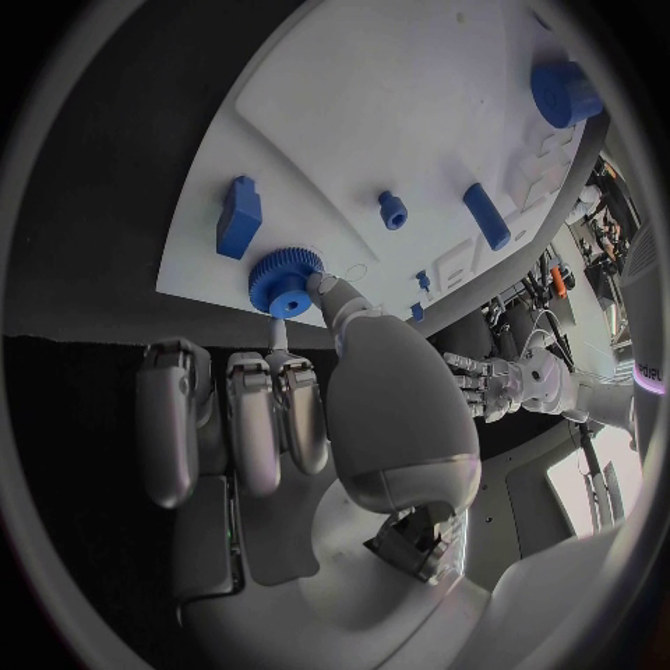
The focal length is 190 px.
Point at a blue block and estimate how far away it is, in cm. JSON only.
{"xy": [239, 217], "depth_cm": 6.2}
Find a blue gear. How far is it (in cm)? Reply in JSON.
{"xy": [286, 278], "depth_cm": 12.4}
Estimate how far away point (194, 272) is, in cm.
10.3
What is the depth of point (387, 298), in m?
0.245
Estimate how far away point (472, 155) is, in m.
0.069
